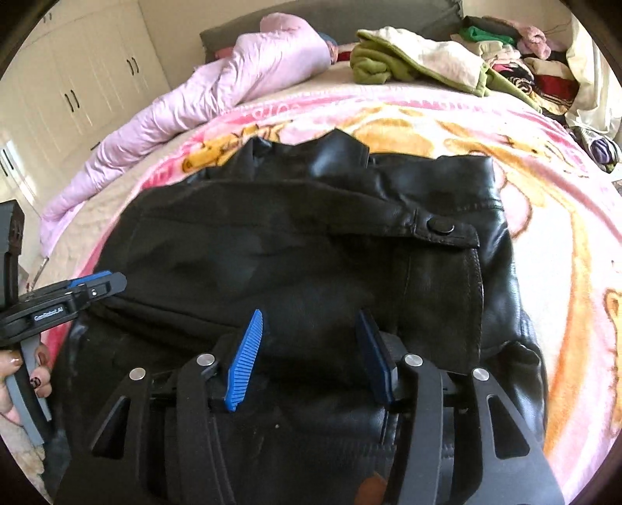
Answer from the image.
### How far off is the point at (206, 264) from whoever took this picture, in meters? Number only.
0.175

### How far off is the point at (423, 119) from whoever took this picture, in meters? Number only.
0.329

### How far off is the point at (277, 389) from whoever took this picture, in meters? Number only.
0.126

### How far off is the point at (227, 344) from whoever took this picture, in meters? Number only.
0.086

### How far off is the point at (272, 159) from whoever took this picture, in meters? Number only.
0.279

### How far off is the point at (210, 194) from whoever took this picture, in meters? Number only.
0.217

